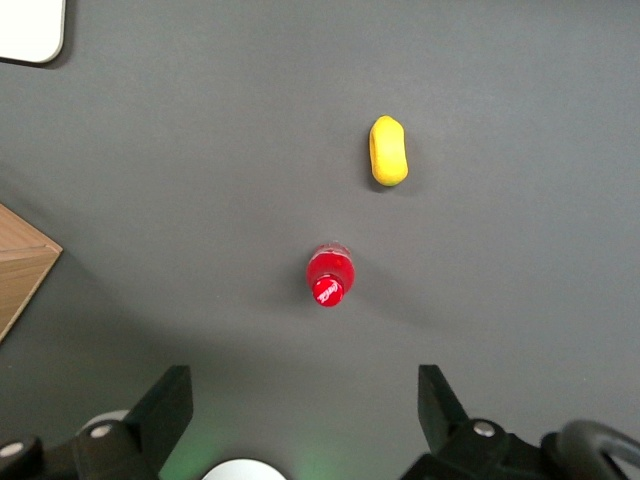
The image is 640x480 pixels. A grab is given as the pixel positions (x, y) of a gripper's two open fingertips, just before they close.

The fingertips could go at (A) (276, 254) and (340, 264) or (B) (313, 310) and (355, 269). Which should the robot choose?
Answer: B

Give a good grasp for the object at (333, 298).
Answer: [[328, 319], [332, 249]]

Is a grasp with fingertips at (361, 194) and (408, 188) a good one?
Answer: No

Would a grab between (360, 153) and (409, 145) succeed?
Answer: Yes

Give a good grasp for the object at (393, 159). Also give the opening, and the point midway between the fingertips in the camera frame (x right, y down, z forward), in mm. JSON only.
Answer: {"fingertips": [[361, 154], [408, 149]], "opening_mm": 61, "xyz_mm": [78, -113, 493]}

